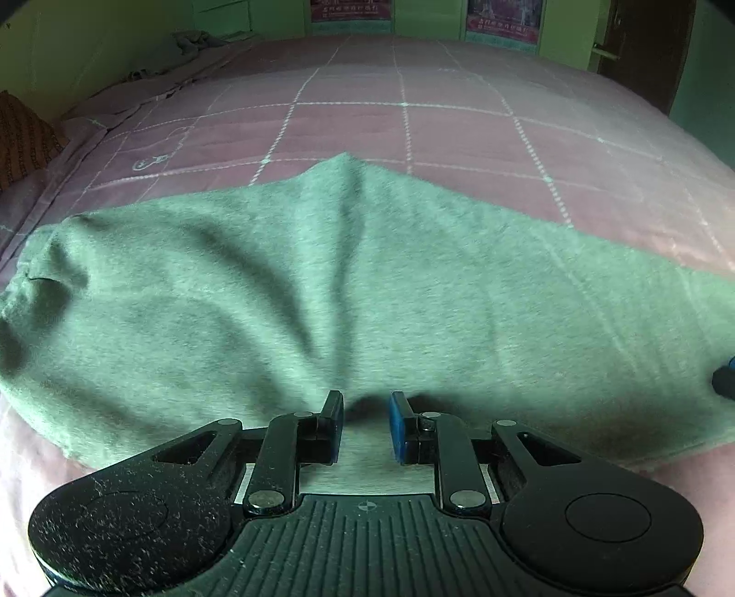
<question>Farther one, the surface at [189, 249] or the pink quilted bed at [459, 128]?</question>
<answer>pink quilted bed at [459, 128]</answer>
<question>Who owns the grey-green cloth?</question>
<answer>The photo can't tell us that</answer>
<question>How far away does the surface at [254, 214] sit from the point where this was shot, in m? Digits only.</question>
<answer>0.241</answer>
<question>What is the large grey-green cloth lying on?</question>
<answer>A bed with a pink cover</answer>
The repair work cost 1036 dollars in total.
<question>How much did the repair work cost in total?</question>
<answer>1036 dollars</answer>
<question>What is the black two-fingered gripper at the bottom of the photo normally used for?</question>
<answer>It is used for grasping and moving objects.</answer>
